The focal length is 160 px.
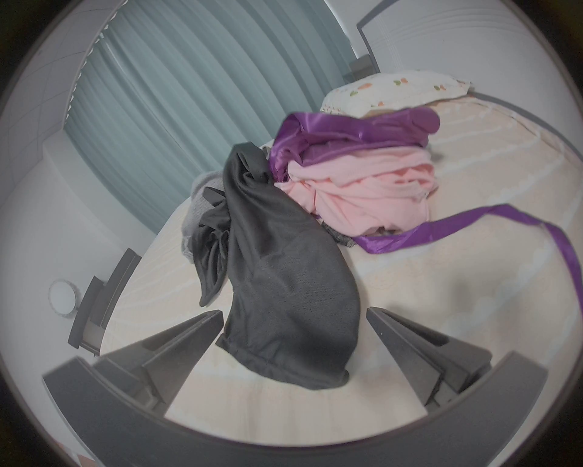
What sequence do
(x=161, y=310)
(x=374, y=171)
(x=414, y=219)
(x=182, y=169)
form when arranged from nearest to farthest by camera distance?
1. (x=414, y=219)
2. (x=374, y=171)
3. (x=161, y=310)
4. (x=182, y=169)

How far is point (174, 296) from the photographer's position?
28.1 centimetres

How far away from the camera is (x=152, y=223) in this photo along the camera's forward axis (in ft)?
6.339

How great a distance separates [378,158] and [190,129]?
5.412 feet

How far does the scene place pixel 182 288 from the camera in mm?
283

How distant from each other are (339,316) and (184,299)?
290 millimetres

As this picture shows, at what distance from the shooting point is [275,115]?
1.090m

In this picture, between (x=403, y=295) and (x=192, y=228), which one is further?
(x=192, y=228)

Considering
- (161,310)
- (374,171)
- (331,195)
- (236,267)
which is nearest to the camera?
(374,171)

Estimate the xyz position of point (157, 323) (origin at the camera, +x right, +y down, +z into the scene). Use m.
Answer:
(-0.294, 0.197, 0.251)

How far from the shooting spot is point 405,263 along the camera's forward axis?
11.9cm

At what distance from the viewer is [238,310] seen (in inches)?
6.50

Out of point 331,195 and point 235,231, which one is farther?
point 235,231

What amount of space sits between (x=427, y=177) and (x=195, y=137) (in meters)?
1.687

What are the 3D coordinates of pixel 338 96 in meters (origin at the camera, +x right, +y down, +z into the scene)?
(0.194, -0.566, 0.505)

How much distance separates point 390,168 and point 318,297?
0.141 m

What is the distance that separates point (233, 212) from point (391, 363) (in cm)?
24.3

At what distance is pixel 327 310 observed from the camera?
112 millimetres

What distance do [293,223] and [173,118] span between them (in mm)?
1707

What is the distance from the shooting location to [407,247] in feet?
0.406

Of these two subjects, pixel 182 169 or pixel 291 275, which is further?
pixel 182 169

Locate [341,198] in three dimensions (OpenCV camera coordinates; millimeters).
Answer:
(54, -38, 162)

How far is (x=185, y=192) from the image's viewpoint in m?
1.596
